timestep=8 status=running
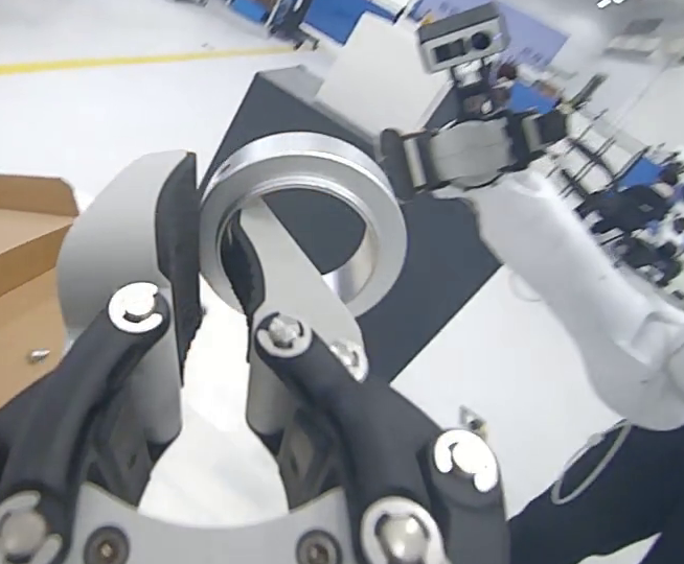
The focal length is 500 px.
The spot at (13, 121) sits 197.1 centimeters from the camera.
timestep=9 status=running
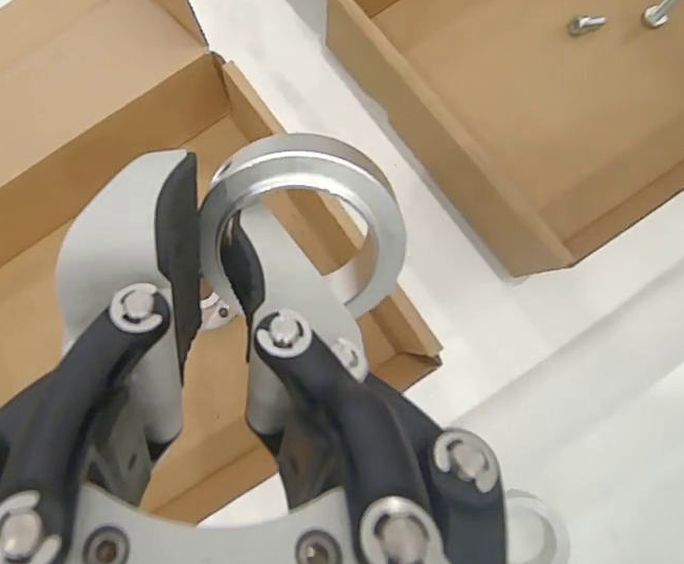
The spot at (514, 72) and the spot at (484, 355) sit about 19.2 centimeters from each other.
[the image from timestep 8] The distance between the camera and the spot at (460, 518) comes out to 7.8 centimeters.
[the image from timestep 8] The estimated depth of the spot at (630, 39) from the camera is 729.3 centimeters.
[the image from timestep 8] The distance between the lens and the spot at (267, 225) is 12.1 centimeters.
